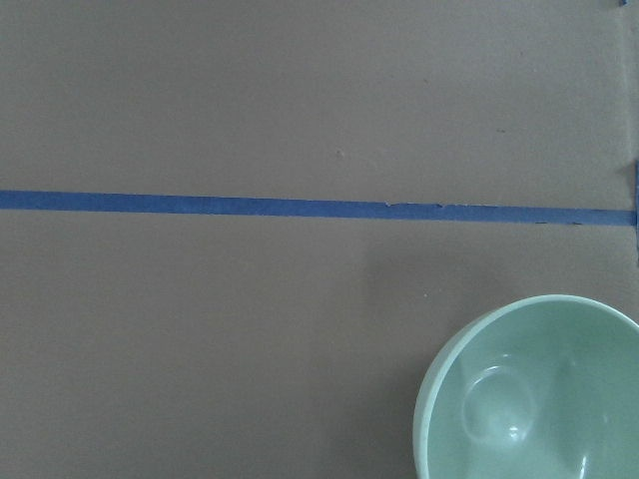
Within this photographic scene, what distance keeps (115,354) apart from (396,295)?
0.152 m

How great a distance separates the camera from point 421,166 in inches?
10.75

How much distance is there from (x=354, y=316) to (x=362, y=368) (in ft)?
0.093

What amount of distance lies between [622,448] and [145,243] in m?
0.270

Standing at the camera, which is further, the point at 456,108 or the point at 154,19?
the point at 456,108

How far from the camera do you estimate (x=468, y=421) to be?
0.819 feet

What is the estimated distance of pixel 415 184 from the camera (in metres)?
0.271

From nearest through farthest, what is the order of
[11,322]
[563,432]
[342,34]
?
[11,322], [563,432], [342,34]

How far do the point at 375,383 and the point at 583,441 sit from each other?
0.115m

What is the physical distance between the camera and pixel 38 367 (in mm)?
231

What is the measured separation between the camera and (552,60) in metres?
0.295

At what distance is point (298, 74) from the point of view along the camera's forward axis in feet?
0.883

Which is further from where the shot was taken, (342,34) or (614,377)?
(342,34)

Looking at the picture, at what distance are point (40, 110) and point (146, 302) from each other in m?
0.117

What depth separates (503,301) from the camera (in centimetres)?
27.1

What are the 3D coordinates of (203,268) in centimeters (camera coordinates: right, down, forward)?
(-6.2, 1.4, 24.8)

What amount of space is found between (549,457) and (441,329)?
8.8 cm

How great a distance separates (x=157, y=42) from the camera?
25.9 cm

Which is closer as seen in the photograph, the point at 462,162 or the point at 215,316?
the point at 215,316

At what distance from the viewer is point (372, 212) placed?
26.6cm

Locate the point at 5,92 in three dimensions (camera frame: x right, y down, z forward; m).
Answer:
(-0.166, -0.079, 0.244)

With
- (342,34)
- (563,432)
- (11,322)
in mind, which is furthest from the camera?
(342,34)

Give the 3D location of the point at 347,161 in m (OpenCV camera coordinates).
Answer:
(0.016, -0.047, 0.267)
